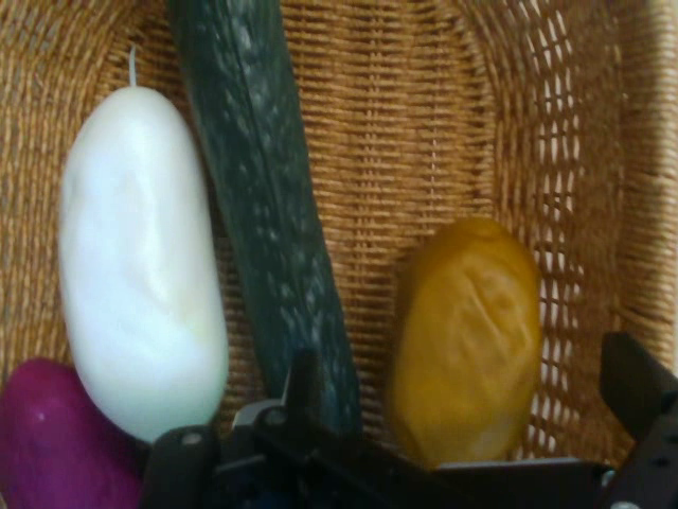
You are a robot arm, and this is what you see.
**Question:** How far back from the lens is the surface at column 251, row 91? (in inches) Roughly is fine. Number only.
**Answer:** 9

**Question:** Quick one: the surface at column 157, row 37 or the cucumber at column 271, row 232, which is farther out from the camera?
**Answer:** surface at column 157, row 37

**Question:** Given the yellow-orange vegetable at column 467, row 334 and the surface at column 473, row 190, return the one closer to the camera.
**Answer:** yellow-orange vegetable at column 467, row 334

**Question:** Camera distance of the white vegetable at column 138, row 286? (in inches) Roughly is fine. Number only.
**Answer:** 9

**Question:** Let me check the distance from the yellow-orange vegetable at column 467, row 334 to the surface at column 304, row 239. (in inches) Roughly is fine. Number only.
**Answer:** 3

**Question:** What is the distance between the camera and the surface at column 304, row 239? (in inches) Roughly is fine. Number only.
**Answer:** 9

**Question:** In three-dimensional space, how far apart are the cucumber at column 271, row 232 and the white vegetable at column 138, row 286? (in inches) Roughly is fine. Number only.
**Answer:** 2

